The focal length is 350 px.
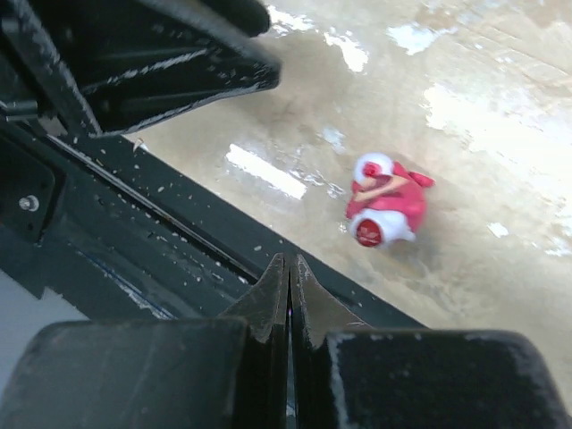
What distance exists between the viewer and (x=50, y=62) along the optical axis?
108 millimetres

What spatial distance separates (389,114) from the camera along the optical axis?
204 mm

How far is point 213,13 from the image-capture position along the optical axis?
127mm

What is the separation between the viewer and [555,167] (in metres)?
0.182

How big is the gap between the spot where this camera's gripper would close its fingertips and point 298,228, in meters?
0.082

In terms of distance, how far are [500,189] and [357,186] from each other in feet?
0.264

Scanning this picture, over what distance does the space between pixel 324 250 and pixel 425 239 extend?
62mm

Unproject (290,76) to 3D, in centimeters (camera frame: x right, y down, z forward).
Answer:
(-0.2, -8.9, 21.8)

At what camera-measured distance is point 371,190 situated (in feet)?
0.555

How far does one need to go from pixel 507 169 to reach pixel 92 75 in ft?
0.655

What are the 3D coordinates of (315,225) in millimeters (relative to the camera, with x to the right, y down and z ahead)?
(14, 4, 227)

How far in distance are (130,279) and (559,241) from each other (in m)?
0.284

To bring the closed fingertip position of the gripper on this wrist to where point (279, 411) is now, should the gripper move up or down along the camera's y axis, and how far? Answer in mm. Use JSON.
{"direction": "down", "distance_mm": 20}

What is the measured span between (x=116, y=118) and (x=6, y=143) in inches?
8.70

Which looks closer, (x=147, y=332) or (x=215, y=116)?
(x=147, y=332)

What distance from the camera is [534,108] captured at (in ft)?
0.594

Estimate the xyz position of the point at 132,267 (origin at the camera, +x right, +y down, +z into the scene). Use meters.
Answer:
(-0.123, 0.037, 0.269)

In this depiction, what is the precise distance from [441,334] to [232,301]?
0.228 meters

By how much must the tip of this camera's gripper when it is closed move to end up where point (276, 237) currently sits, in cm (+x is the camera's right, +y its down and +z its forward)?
(-1.0, -0.6, 8.7)

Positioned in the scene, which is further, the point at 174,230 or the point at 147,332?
the point at 174,230

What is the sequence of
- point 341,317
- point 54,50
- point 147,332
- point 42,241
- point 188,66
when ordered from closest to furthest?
point 147,332 → point 341,317 → point 54,50 → point 188,66 → point 42,241

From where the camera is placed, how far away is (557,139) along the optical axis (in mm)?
180

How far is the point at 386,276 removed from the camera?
21.7cm

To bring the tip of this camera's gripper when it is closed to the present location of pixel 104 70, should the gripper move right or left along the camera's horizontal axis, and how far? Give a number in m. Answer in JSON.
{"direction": "left", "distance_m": 0.066}

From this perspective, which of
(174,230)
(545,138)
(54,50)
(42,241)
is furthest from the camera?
(42,241)

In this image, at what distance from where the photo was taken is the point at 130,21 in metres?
0.117

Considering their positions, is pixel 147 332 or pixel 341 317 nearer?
pixel 147 332
